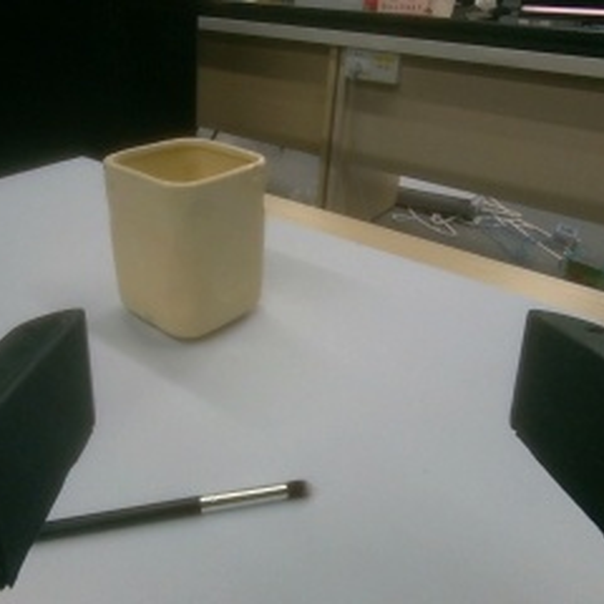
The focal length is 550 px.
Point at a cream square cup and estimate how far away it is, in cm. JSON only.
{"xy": [212, 195], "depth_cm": 31.2}
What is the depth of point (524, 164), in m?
1.496
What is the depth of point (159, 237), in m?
0.321
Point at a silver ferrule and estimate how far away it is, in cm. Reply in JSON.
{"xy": [220, 502], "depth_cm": 25.3}
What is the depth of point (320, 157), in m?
1.845
